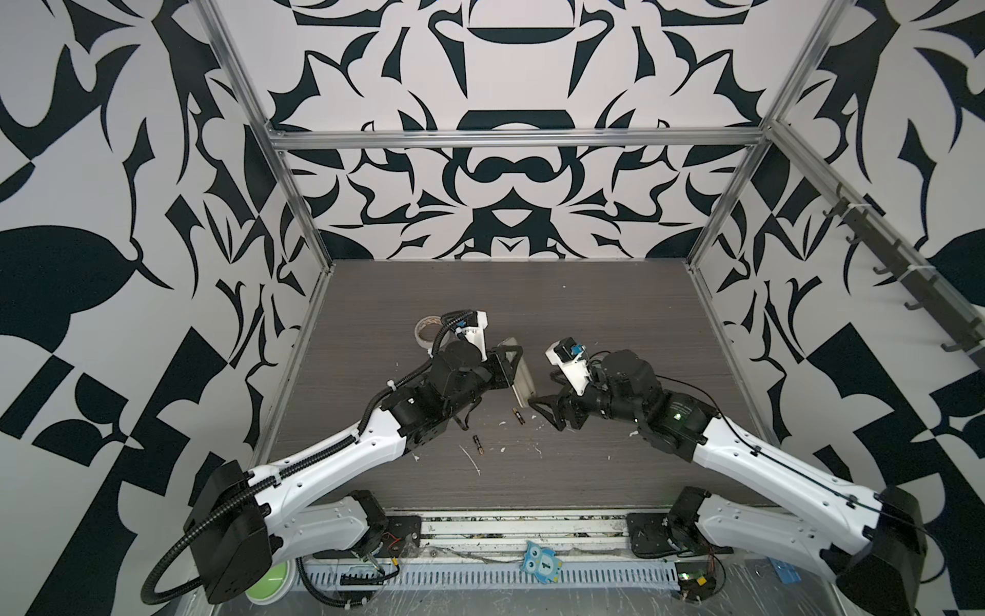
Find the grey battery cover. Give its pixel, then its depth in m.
(436, 490), 0.814 m
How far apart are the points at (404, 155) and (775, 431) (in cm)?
114.1
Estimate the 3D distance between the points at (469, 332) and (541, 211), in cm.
59.0
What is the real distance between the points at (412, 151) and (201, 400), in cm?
71.4
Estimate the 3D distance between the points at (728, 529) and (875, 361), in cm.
40.9
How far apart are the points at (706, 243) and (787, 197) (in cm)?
30.5
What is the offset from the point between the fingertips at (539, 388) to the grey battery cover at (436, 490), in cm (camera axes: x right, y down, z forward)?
-20.7, 23.1, 7.5
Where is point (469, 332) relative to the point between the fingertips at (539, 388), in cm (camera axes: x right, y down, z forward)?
-13.0, -11.1, -6.0
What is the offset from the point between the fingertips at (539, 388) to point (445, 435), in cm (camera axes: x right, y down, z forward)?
-16.0, 3.8, -15.1
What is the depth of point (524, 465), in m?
0.846
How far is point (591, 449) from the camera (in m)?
0.866
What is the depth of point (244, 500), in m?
0.405
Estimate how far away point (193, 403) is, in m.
0.736
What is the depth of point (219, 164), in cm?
80.1
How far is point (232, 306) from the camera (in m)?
0.844
